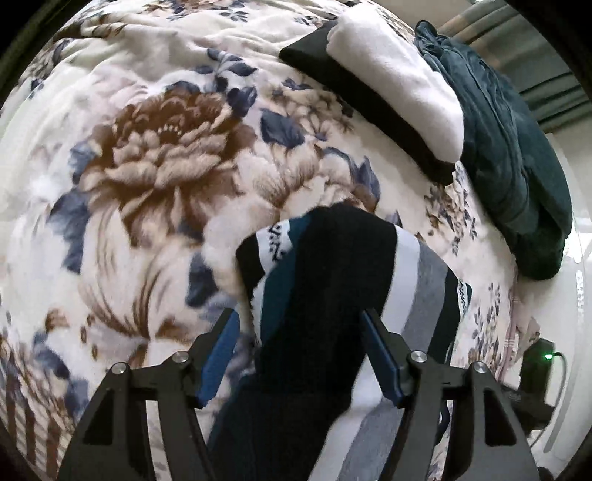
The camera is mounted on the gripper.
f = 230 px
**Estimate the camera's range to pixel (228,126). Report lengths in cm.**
17.1

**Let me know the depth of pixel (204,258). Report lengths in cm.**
14.8

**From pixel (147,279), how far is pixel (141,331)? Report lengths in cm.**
3.6

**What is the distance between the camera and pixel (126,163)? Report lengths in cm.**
12.7

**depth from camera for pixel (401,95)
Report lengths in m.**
0.220

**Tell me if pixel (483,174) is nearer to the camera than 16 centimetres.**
No.

